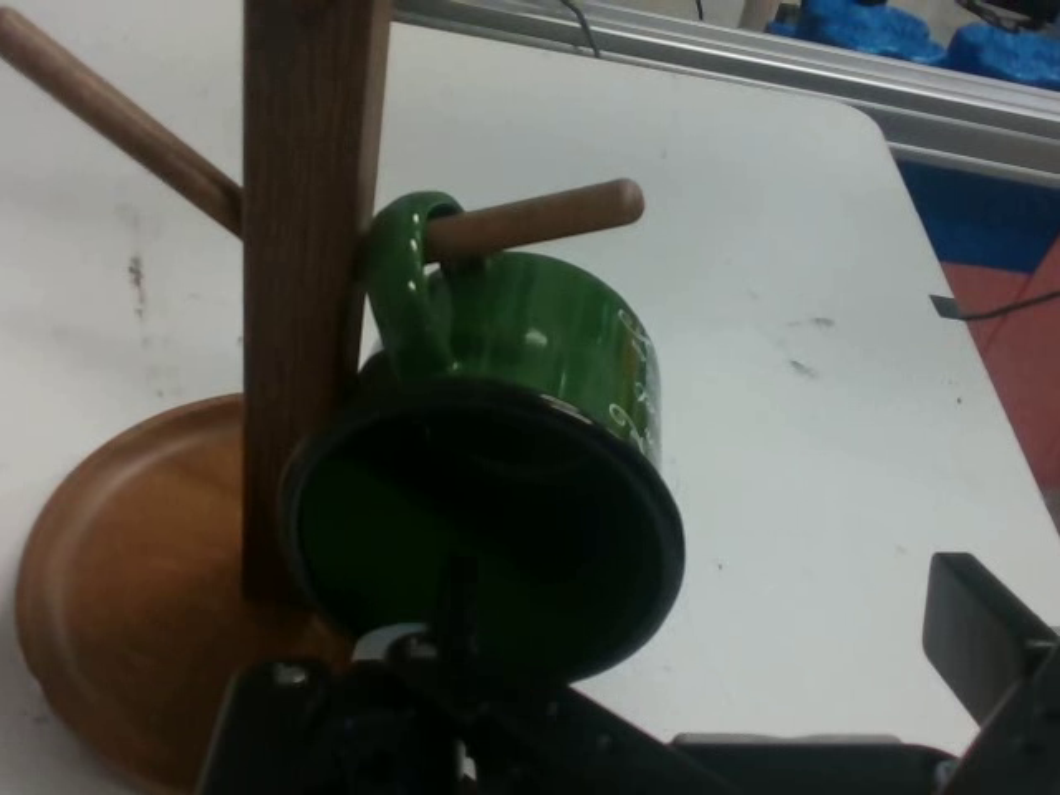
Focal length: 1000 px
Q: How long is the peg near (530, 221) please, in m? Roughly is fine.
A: 0.05
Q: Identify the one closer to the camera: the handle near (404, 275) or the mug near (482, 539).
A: handle
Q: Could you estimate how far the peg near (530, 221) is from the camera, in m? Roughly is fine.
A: 0.21
